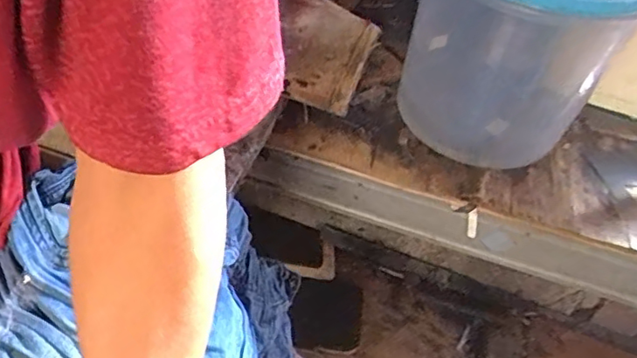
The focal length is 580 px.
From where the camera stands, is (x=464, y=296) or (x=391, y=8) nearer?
(x=391, y=8)

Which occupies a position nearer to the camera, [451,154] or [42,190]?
[42,190]

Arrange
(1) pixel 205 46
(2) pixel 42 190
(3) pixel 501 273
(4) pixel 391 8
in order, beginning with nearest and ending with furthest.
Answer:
(1) pixel 205 46, (2) pixel 42 190, (4) pixel 391 8, (3) pixel 501 273

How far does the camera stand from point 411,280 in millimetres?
1386

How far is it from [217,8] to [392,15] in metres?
0.558

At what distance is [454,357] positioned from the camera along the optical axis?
1.299 meters

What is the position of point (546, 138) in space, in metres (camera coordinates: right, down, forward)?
(0.216, -0.039, 0.586)

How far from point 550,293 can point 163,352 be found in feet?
3.711

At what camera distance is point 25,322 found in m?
0.363

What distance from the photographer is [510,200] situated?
0.548 metres

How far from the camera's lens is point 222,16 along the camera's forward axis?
0.784 ft

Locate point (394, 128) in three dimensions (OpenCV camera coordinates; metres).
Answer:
(0.076, -0.052, 0.607)

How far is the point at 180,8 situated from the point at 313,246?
1.189m

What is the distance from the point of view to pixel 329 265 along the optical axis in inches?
54.17

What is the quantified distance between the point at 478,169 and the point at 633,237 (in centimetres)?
14.2

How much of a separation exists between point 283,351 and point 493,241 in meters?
0.239

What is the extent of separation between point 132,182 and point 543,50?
402 mm

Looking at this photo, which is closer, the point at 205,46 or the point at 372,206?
the point at 205,46

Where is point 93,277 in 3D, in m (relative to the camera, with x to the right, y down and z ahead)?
(-0.114, 0.050, 0.283)

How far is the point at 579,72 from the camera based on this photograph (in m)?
0.535

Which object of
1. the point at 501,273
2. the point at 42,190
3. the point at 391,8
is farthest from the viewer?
the point at 501,273

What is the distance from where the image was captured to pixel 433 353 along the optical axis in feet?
4.280

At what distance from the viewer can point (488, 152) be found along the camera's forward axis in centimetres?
59.8
